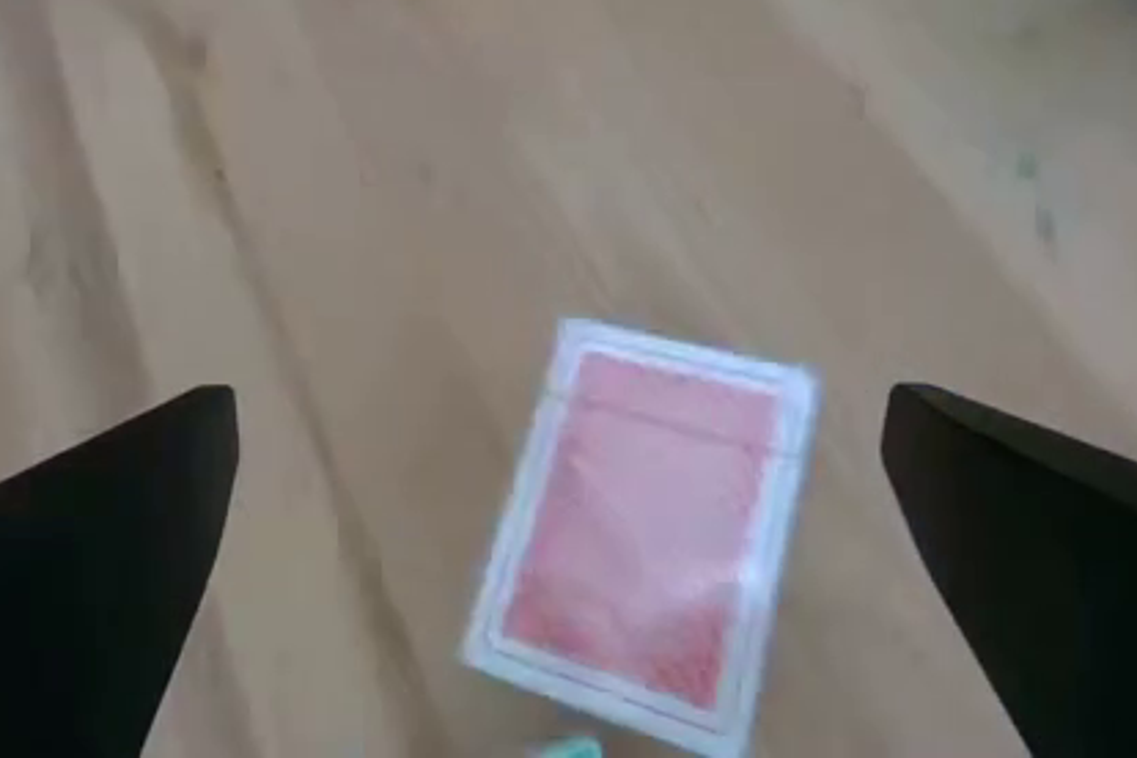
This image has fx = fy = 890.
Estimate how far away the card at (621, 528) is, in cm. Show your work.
Actual span ≈ 6.4 cm
Edge pixels: (508, 500), (780, 568)
Span in the image = √((780 - 508)² + (568 - 500)²) = 280 px
Distance from the camera = focal length · actual span / span in the image = 890 · 6.4 / 280 = 20.3 cm
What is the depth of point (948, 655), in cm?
19.7
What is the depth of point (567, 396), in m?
0.22
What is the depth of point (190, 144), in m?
0.29
